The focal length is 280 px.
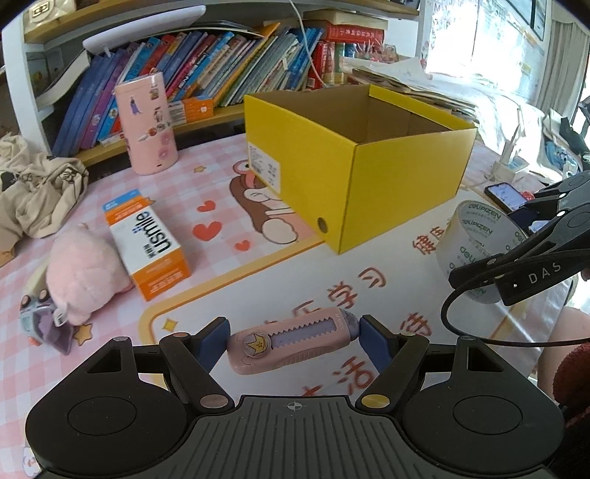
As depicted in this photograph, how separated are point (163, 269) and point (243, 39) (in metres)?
0.534

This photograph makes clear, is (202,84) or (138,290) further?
(202,84)

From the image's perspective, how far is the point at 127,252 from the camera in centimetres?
21.7

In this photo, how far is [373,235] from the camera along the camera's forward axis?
289 mm

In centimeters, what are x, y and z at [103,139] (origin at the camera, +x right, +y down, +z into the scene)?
(-37.7, -22.4, 40.8)

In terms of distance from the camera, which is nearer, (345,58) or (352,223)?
(352,223)

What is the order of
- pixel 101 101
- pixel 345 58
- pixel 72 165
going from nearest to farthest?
pixel 72 165 → pixel 101 101 → pixel 345 58

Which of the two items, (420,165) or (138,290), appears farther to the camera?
(420,165)

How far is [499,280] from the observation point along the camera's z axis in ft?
0.402

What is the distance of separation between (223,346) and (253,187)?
0.882 ft

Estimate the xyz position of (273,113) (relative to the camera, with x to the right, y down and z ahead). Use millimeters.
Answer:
(-25, -154, 272)

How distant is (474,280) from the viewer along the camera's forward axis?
6.12 inches

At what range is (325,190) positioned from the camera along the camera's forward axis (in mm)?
248

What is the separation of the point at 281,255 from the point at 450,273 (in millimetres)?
158

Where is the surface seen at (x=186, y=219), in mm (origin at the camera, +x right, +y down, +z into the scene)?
(-133, -42, 313)

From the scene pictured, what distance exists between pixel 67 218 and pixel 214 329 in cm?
38.8

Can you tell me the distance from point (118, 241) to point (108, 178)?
10.62 inches

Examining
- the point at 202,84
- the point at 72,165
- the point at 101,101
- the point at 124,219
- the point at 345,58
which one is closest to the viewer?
the point at 124,219

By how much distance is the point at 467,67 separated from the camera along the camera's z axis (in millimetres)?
1096

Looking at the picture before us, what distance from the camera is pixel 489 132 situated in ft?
3.383

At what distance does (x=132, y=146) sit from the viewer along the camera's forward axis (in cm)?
35.7

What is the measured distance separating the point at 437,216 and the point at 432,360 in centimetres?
29.2

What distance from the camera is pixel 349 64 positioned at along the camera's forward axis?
52.3cm
